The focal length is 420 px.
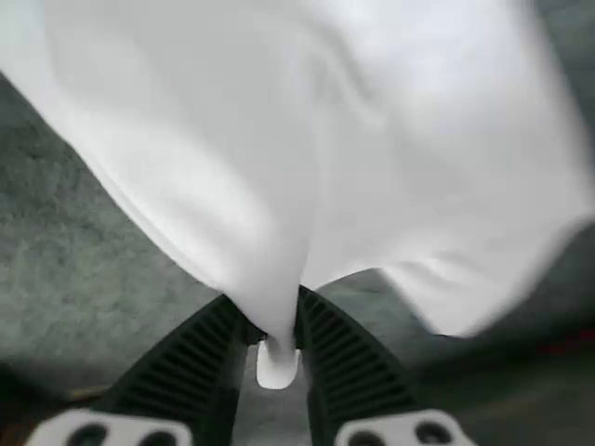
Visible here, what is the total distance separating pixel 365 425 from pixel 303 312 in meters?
0.043

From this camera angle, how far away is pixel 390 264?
0.186 meters

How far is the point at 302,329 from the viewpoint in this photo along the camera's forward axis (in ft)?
0.359

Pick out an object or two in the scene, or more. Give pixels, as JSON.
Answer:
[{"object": "white shirt", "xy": [307, 139]}]

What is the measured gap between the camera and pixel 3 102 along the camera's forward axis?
6.55 inches

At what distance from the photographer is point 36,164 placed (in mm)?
181

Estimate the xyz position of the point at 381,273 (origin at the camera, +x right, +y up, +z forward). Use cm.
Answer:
(3.6, -2.4, 20.0)

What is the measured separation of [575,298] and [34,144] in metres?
0.253

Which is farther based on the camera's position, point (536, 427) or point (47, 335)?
point (47, 335)

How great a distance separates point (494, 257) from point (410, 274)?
0.119 feet

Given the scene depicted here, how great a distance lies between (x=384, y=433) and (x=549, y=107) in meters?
0.135

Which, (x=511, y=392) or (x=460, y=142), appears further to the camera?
(x=511, y=392)

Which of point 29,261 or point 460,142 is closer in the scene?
point 460,142

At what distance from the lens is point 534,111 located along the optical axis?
15.2 centimetres

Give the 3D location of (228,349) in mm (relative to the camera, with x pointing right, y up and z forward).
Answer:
(-19, -30, 100)

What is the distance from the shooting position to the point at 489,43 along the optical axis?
13.5 cm

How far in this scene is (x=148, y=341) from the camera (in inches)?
9.32

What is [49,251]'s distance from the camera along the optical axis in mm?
207
